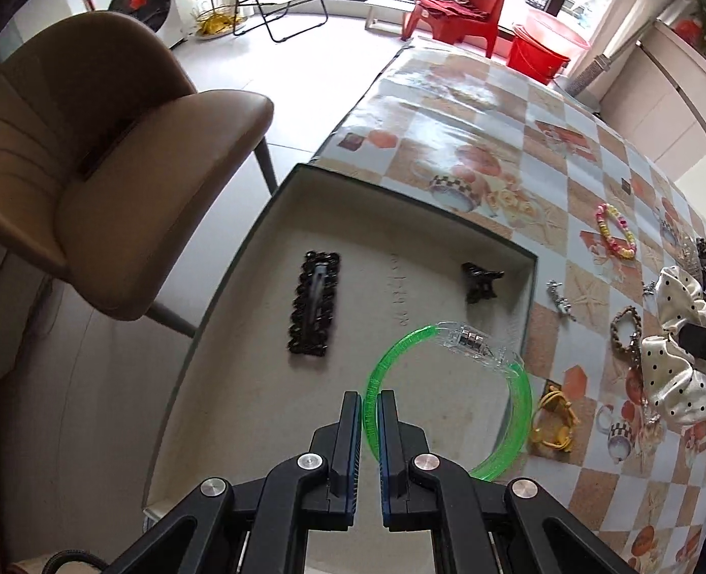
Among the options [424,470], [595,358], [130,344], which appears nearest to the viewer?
[424,470]

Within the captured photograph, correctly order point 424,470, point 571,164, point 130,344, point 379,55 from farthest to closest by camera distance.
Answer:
point 379,55
point 130,344
point 571,164
point 424,470

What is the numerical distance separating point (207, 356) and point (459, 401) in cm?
18.4

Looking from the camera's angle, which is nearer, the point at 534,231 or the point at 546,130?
the point at 534,231

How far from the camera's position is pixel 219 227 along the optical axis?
90.6 centimetres

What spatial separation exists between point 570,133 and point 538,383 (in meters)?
0.364

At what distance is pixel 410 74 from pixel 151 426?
991 mm

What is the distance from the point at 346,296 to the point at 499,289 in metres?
0.126

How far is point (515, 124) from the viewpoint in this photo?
1.077ft

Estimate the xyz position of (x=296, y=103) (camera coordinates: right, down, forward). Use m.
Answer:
(-0.239, -0.764, 1.129)

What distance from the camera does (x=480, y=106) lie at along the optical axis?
33.5 cm

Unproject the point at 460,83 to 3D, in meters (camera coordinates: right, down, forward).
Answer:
(0.143, -0.289, 0.351)

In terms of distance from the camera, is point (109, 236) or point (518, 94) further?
point (109, 236)

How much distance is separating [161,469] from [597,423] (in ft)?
1.194

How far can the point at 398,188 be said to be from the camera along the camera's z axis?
0.912 feet

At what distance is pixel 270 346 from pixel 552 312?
240 mm

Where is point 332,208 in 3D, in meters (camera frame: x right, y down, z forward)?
(-0.018, -0.066, 0.258)

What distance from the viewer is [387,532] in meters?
0.171

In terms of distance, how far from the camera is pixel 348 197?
25.0cm

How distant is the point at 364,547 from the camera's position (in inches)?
6.55

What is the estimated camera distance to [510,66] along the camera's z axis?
1229mm

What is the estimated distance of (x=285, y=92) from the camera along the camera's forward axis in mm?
1159
